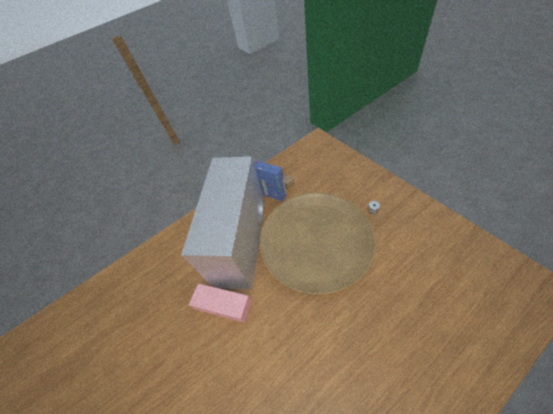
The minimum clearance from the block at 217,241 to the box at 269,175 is 1.7 cm.
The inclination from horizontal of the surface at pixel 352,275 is 26°.
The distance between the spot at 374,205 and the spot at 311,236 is 14.8 cm.
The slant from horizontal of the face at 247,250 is 90°.
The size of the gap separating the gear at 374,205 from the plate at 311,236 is 1.7 cm.
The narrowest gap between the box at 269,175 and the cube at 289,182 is 1.5 cm.
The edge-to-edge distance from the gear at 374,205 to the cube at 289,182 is 17.6 cm.
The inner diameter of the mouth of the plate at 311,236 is 22.3 cm.
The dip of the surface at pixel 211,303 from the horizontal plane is 0°.
